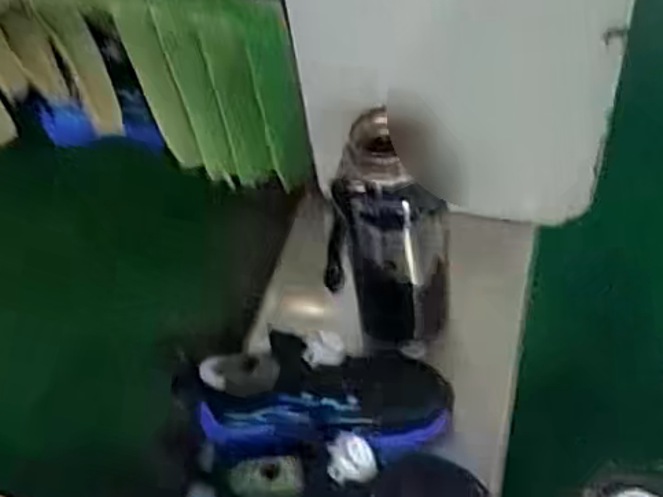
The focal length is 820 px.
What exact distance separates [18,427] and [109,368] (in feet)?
0.472

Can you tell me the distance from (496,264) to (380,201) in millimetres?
289

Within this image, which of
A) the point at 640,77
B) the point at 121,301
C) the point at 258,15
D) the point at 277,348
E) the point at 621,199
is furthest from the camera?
the point at 621,199

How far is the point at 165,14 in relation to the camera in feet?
2.428

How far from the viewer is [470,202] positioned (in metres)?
0.796

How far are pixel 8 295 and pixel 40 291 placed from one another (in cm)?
4.1

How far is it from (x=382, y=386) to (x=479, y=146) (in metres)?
0.253

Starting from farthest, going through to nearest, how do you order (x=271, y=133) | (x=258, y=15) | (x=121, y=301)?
1. (x=121, y=301)
2. (x=271, y=133)
3. (x=258, y=15)

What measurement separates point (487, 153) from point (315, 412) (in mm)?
303

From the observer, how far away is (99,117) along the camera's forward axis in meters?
0.878

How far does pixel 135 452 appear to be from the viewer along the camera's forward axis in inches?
44.36

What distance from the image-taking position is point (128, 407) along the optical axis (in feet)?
3.681

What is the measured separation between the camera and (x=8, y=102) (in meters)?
0.882

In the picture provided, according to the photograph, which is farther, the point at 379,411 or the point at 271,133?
the point at 271,133

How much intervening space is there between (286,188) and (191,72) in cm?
15.5

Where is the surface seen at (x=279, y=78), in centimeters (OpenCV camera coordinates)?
(-4.8, -15.8, 76.9)

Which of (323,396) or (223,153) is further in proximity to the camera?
(223,153)

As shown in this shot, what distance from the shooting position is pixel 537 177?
757 mm

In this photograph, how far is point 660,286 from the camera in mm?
1786

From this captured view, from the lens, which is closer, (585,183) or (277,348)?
(277,348)

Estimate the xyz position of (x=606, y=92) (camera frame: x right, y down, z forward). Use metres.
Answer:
(0.222, -0.126, 0.656)

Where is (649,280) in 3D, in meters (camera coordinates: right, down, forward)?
(0.718, 0.073, 1.823)

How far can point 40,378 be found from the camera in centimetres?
112.1
